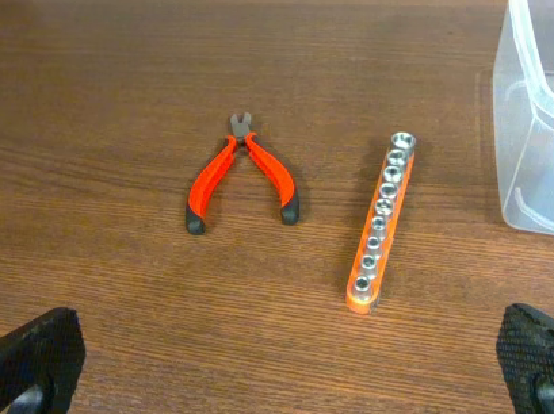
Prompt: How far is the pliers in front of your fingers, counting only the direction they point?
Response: 9.0 in

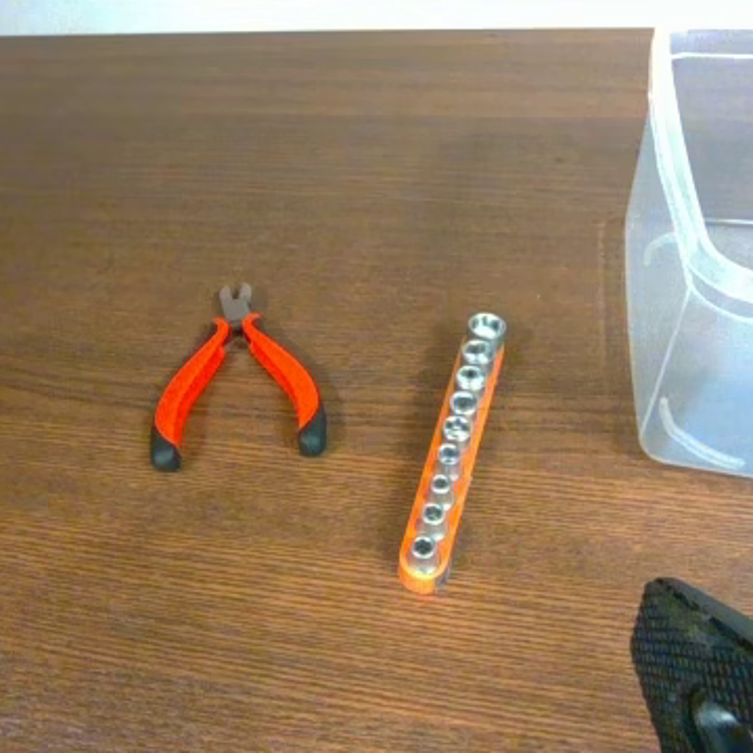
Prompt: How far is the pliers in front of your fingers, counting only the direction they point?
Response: 9.0 in

